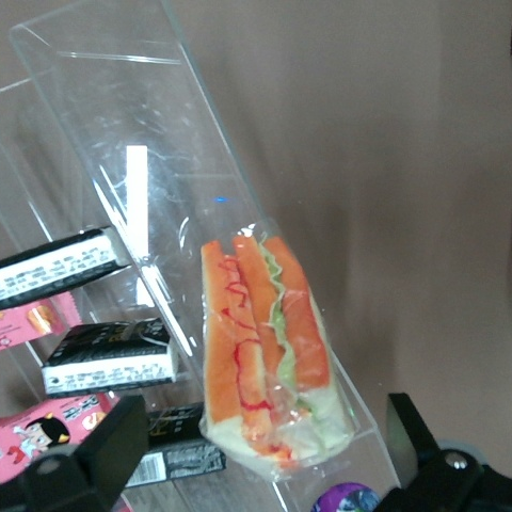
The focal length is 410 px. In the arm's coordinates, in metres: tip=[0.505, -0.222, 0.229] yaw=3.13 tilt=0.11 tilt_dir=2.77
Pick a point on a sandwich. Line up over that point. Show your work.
Sandwich: at (267, 358)
Going straight down, the gripper lands at: (270, 397)
Error right in the image: about 0.000 m
Error up in the image: about 0.014 m
Image right, in the arm's axes = (cos(yaw), sin(yaw)) = (cos(3.13), sin(3.13)) = (-1.000, 0.012)
Image up, in the arm's axes = (-sin(yaw), cos(yaw)) = (-0.012, -1.000)
Move = error right * image right + error up * image up = 0.000 * (-1.000, 0.012) + 0.014 * (-0.012, -1.000) = (0.000, -0.014) m
Goal = tip + move = (0.505, -0.222) + (0.000, -0.014) = (0.505, -0.236) m
Distance to move = sqrt(0.000^2 + (-0.014)^2) = 0.014 m
Already lined up (within 0.02 m)? 0.014 < 0.02, so yes
